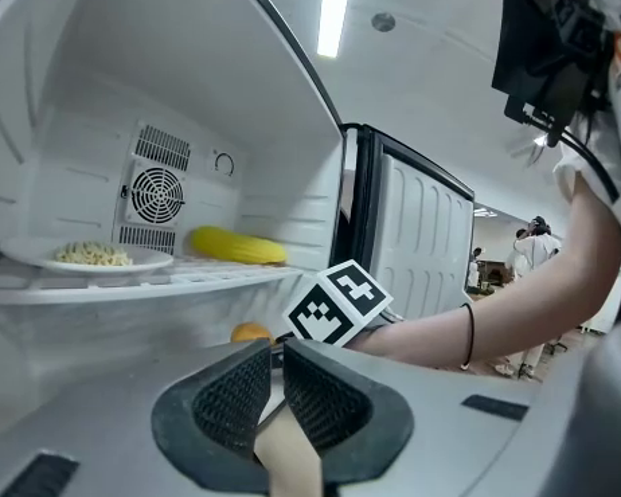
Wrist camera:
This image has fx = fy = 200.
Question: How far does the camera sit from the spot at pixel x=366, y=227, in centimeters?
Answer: Approximately 31.3 centimeters

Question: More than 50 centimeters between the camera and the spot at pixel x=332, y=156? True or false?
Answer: False

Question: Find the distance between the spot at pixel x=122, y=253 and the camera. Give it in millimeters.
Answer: Approximately 122 millimeters

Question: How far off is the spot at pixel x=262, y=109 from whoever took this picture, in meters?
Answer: Approximately 0.242 meters

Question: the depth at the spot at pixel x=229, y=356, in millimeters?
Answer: Approximately 81 millimeters

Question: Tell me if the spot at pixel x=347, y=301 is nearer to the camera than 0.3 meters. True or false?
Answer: True

